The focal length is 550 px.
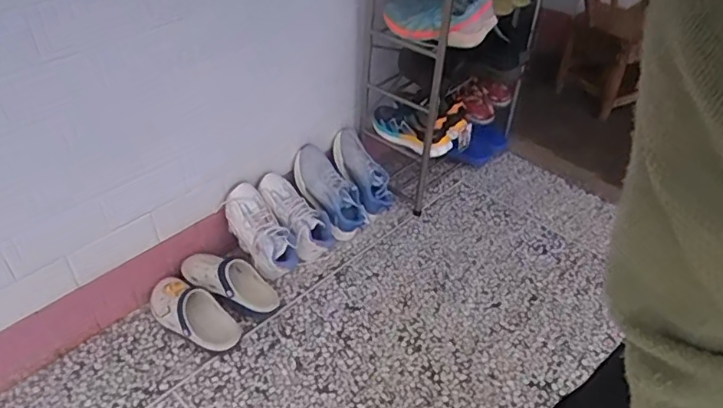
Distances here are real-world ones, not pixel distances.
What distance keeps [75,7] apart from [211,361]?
99.1 cm

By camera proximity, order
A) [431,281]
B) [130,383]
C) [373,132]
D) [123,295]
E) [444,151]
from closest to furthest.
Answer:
1. [130,383]
2. [123,295]
3. [431,281]
4. [444,151]
5. [373,132]

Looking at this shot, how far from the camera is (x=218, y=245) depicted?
184.7cm

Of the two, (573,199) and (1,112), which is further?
(573,199)

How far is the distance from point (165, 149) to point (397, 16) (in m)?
1.04

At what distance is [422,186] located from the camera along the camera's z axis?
2.44 m

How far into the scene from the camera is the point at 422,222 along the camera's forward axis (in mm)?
2239

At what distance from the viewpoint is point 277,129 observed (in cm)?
196.0

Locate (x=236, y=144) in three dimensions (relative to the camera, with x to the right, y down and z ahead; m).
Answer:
(-0.410, -0.194, 1.801)

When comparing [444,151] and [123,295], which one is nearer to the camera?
[123,295]

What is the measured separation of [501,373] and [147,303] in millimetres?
1096

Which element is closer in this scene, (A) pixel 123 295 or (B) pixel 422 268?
(A) pixel 123 295

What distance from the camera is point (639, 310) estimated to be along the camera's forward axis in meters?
0.40

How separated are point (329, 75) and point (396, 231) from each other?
0.67m

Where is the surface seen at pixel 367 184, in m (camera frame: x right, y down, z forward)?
(0.023, -0.074, 2.097)

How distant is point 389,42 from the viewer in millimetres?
2318

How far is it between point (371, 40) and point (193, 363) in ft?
4.75

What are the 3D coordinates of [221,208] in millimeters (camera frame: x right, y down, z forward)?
(-462, 14, 1808)

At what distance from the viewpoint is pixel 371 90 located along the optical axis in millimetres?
2361

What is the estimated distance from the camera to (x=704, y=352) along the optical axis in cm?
36.5

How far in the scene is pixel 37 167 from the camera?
1.38 meters

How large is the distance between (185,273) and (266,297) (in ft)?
0.86

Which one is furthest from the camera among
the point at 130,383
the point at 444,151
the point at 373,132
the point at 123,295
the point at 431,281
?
the point at 373,132
